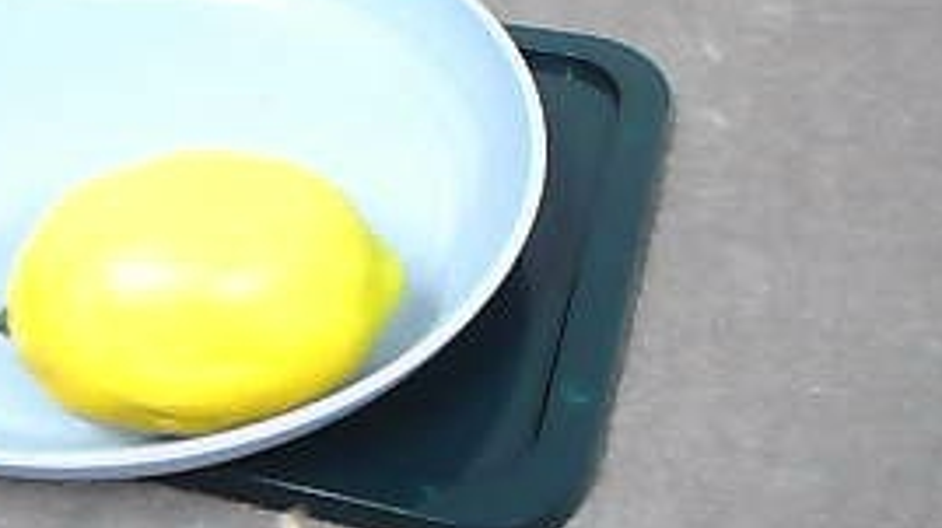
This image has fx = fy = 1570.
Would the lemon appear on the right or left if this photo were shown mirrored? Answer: right
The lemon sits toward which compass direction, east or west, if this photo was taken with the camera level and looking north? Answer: west
